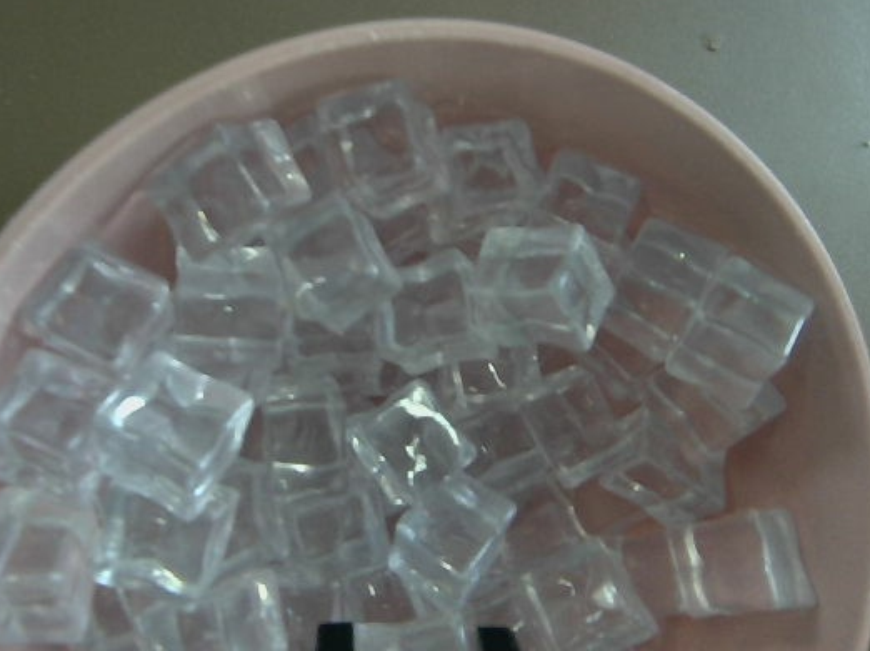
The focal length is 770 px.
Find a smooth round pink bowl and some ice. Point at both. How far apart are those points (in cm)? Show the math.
Smooth round pink bowl: at (585, 100), depth ≈ 16.8 cm
Ice: at (97, 308), depth ≈ 15.5 cm
Offset across the image ≈ 11.2 cm
Depth offset = 16.8 - 15.5 = 1.3 cm
Distance = √(offset across the image² + depth offset²) = √(11.2² + 1.3²) = 11.3 cm
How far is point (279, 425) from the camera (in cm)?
18.6
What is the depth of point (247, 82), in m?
0.14
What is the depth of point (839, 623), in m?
0.18
